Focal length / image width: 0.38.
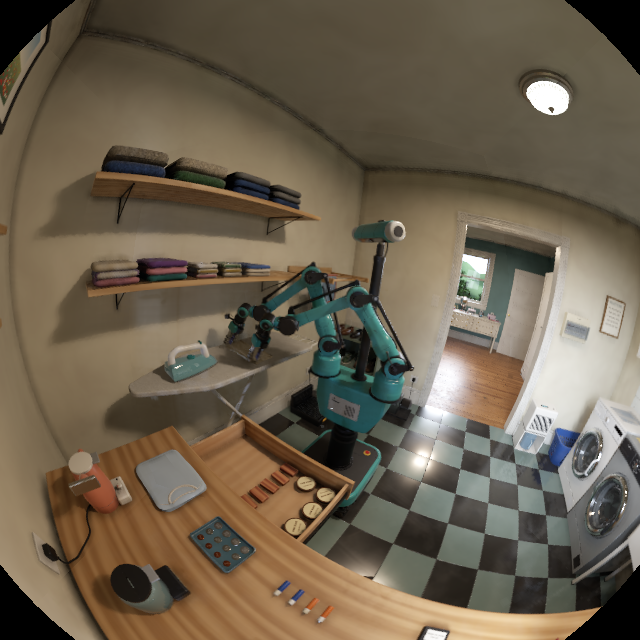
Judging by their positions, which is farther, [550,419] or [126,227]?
[550,419]

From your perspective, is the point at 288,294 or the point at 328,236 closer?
the point at 288,294

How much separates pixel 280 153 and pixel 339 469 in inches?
84.85

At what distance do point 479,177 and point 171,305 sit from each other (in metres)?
2.82

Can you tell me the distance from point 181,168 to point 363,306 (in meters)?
0.95

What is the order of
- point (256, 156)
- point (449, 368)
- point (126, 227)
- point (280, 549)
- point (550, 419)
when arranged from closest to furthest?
point (280, 549) < point (126, 227) < point (256, 156) < point (550, 419) < point (449, 368)

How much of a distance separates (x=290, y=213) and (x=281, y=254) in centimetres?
46.5

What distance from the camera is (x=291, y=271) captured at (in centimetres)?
182.6

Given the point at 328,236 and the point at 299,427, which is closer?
the point at 299,427

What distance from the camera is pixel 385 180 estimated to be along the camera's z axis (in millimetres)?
2341

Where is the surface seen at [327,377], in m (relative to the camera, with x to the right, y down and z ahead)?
(0.039, 0.297, 1.230)

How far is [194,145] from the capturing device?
0.93m

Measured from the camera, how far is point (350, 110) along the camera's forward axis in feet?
4.19

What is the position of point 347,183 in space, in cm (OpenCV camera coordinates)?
(28.4, -141.0, 222.5)

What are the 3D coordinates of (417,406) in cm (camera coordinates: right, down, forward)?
(111.5, 98.9, 250.2)

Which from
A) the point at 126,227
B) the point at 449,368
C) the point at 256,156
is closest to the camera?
the point at 126,227

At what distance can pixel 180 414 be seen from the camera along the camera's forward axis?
1.29m

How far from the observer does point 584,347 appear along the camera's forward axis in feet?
4.50

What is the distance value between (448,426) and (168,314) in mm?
2644

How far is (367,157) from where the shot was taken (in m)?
2.10

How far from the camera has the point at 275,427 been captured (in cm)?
196.6

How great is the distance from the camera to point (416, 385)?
252.3cm

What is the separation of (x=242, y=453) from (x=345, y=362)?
175.8 cm
